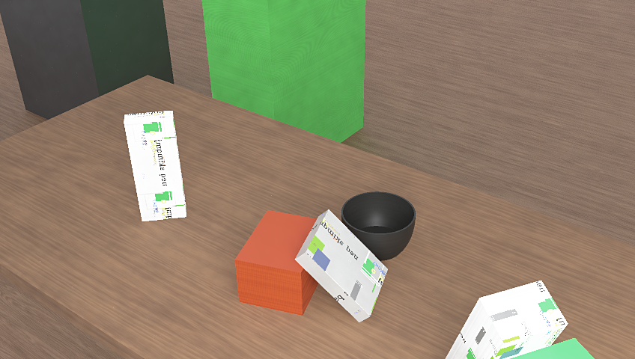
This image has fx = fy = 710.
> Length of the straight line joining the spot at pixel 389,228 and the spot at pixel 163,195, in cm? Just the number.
35
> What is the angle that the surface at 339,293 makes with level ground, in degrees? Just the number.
90
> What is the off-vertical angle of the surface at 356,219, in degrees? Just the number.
18
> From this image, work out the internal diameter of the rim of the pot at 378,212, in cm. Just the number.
10
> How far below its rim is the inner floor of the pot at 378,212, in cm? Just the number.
5
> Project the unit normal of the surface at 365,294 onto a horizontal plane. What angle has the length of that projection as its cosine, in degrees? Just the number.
45
